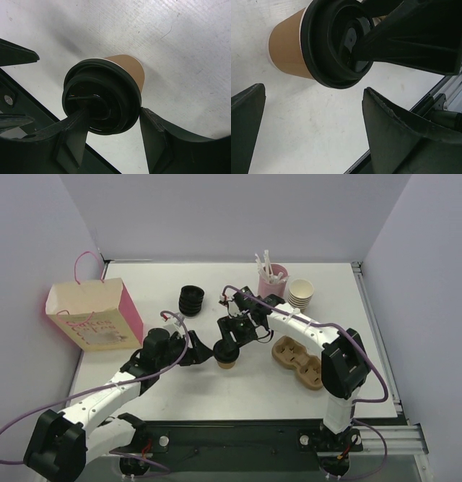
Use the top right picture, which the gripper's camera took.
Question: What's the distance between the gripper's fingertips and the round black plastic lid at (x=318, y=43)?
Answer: 4.2 centimetres

